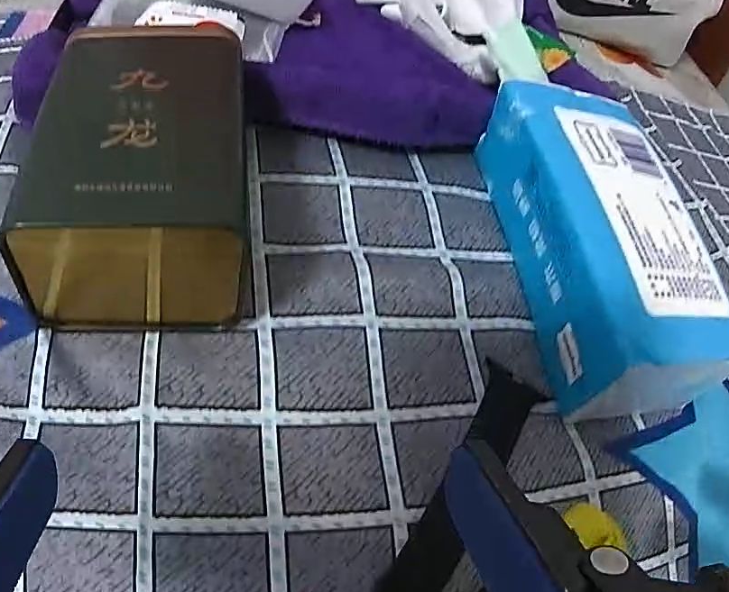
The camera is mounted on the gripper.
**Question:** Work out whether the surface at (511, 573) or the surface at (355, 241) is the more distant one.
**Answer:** the surface at (355, 241)

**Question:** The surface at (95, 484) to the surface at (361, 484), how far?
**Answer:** 3.6 inches

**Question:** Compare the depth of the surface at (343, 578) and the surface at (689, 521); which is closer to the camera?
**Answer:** the surface at (343, 578)

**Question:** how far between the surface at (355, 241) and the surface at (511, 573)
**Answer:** 7.2 inches

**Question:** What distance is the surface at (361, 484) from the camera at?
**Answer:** 7.4 inches

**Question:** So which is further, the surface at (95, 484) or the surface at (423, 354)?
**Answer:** the surface at (423, 354)

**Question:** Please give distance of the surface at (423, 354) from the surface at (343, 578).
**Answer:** 3.7 inches

